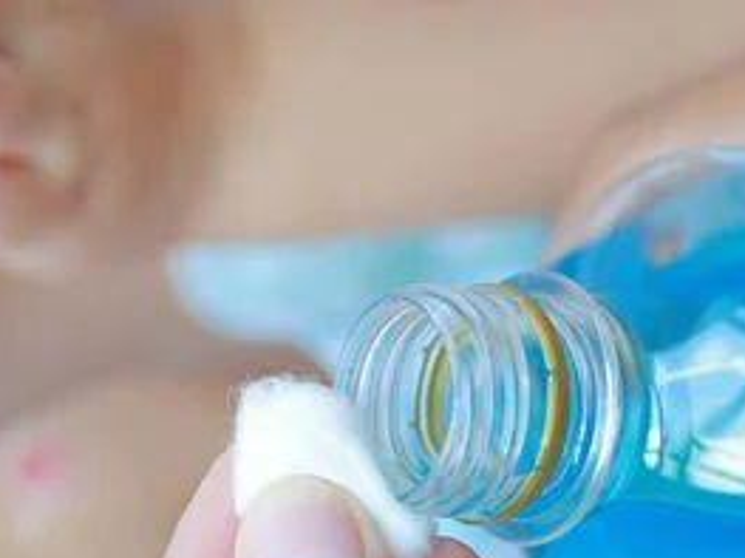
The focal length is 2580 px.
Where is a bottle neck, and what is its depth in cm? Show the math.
Location: (497, 400)
Edge pixels: (344, 358), (638, 440)
Size in pixels = sqrt((638 - 344)**2 + (440 - 358)**2) = 305 px
Actual size ~ 3.5 cm
Depth = focal length * actual size / size in pixels = 2580 * 3.5 / 305 = 29.6 cm
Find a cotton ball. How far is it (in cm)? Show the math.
Location: (324, 454)
Edge pixels: (242, 395), (429, 545)
Size in pixels = sqrt((429 - 242)**2 + (545 - 395)**2) = 240 px
Actual size ~ 2.8 cm
Depth = focal length * actual size / size in pixels = 2580 * 2.8 / 240 = 30.1 cm
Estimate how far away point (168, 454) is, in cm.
43.7
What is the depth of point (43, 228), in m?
0.434
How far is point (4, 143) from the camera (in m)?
0.423
